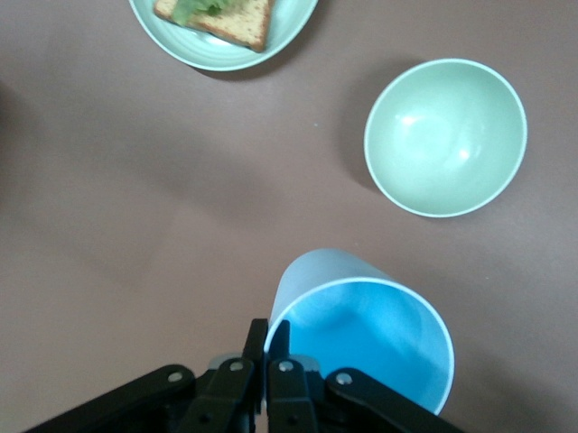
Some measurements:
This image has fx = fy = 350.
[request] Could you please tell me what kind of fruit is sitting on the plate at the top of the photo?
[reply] It isn't fruit on the plate; it looks like a slice of bread with something leafy and green on it.
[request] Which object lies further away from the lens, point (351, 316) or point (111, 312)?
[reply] Point (111, 312).
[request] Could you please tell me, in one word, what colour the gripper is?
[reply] Black
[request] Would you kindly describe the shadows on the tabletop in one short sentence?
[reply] The shadows on the tabletop are soft and blurry-edged.
